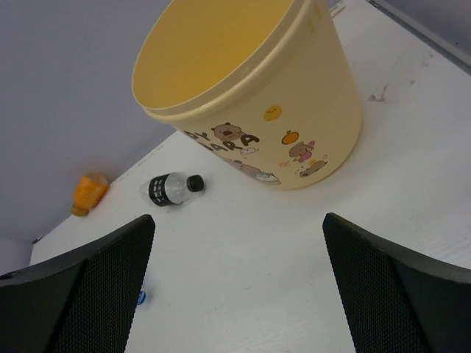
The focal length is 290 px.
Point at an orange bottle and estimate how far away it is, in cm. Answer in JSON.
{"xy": [92, 187], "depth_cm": 73.5}
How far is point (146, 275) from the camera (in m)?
0.56
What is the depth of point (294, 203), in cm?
43.7
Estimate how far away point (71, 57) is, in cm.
54.7
